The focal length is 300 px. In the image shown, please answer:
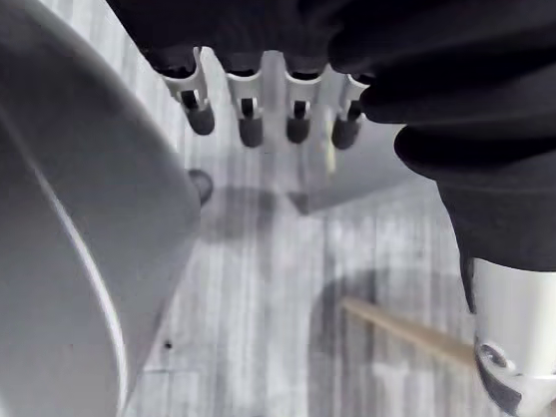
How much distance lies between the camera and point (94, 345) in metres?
0.092

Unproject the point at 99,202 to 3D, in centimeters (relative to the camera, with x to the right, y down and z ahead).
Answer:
(-6.1, -0.2, 10.1)

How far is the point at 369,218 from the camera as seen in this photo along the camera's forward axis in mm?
607

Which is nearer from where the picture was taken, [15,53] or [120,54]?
[15,53]

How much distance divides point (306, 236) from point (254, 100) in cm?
45.6

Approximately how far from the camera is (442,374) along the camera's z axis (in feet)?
1.963

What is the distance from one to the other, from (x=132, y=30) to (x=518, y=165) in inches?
3.58

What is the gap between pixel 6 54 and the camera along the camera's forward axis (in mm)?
80

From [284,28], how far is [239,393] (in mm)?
567

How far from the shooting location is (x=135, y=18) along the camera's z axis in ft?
0.236

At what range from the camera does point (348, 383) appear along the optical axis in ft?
1.810

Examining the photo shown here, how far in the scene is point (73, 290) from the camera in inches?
3.39

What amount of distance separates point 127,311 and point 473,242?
0.356 ft

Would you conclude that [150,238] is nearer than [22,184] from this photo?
No

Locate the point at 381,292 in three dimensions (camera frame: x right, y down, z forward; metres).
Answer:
(0.202, 0.165, 0.592)

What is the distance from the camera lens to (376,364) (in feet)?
1.868

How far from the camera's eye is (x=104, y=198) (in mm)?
103

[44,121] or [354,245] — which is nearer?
[44,121]

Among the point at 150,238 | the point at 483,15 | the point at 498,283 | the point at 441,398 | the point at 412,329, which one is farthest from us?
the point at 441,398

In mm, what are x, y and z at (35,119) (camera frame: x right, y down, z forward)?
(-69, -25, 84)

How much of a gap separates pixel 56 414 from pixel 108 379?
19 millimetres

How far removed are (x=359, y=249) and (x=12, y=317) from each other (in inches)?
22.56

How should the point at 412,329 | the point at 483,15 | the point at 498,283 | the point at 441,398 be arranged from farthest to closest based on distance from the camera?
the point at 441,398
the point at 412,329
the point at 498,283
the point at 483,15
